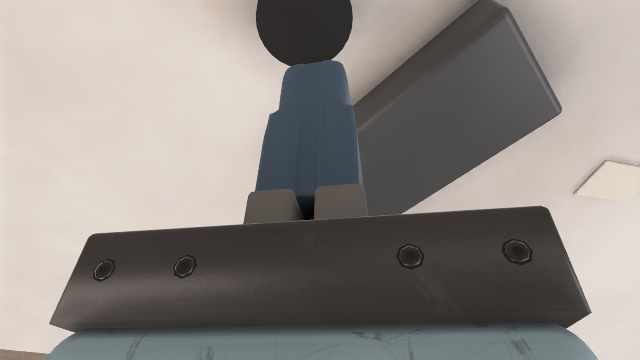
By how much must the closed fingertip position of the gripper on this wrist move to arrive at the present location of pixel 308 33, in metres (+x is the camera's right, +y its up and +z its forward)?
(-0.006, 0.041, 0.034)

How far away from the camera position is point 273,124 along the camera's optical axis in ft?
0.323

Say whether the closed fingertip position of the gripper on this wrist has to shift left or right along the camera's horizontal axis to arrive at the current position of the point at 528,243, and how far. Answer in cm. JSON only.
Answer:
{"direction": "right", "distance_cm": 3.5}

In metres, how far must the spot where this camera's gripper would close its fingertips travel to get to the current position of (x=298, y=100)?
0.027

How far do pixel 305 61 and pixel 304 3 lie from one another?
26mm

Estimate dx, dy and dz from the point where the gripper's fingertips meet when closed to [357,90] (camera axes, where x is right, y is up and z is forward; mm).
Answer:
(24, 32, 105)

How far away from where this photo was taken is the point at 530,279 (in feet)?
0.186

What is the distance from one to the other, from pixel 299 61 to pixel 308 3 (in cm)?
2.7

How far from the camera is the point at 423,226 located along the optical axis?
0.065 metres

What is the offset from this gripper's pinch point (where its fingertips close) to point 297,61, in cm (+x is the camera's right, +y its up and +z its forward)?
(-1.2, 3.1, 4.3)

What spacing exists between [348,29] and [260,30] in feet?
0.133

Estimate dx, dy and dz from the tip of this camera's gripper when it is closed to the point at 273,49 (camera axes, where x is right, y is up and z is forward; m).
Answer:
(-0.023, 0.035, 0.038)

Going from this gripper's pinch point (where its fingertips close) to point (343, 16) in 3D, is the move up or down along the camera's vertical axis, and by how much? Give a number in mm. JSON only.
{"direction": "up", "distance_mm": 47}

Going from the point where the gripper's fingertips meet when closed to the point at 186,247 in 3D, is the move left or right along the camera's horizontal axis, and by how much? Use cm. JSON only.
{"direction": "left", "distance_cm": 2.8}

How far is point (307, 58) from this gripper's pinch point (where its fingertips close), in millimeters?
53

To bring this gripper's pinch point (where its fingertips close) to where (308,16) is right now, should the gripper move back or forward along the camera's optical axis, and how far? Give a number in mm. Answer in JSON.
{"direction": "forward", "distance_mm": 29}

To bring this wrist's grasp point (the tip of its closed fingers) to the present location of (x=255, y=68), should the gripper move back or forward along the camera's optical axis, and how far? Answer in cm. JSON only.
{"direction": "forward", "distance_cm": 9.0}

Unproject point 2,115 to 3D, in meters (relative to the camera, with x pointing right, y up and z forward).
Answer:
(-0.204, 0.041, 0.226)

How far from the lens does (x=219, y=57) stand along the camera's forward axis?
212 millimetres

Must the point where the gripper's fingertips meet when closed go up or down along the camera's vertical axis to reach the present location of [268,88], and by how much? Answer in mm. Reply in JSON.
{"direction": "up", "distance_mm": 32}
